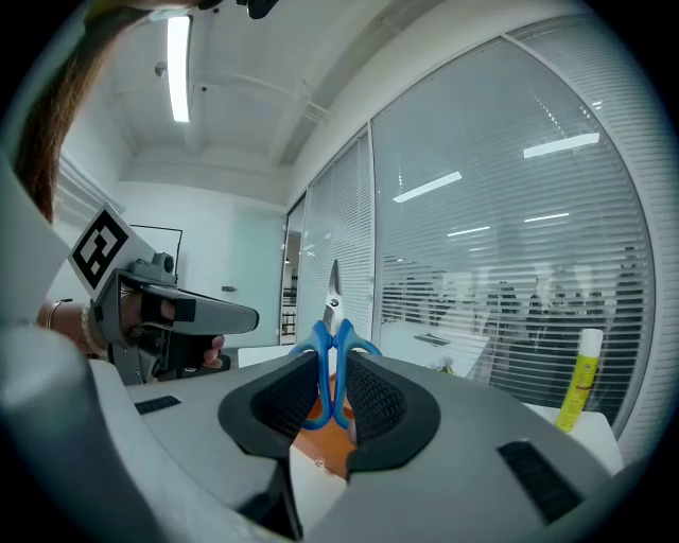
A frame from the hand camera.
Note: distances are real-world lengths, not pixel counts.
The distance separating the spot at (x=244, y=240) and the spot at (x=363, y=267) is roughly 1.987 m.
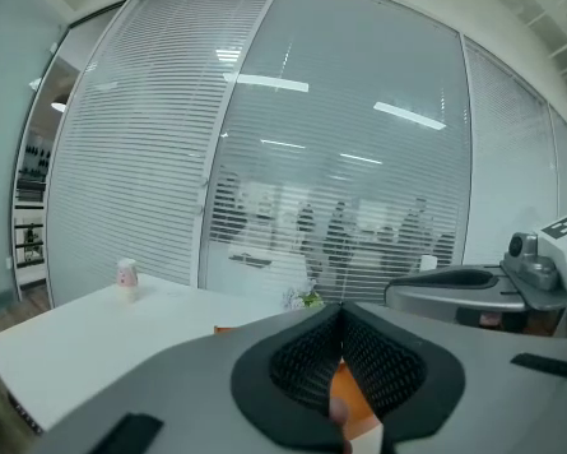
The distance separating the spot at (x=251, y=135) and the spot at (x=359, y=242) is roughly 0.556 m.
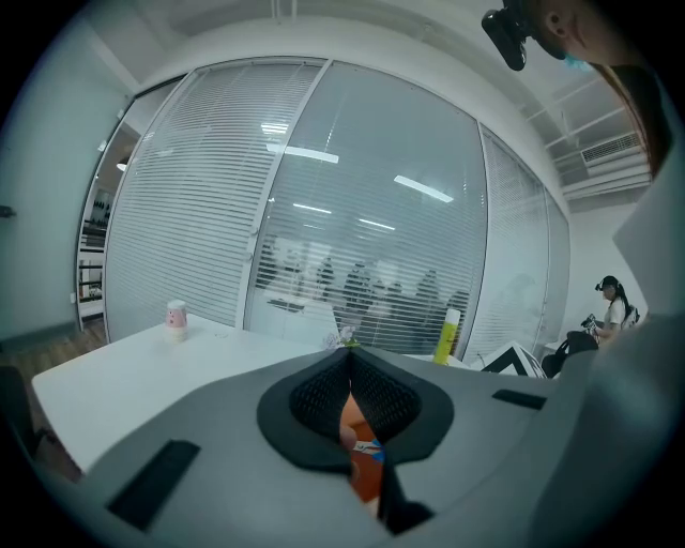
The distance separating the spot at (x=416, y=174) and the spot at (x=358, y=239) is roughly 0.431 m.
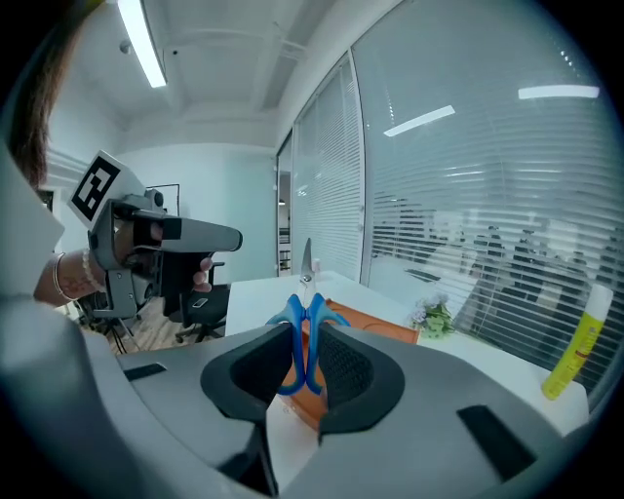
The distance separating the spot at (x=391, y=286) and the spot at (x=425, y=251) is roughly 0.205 m.
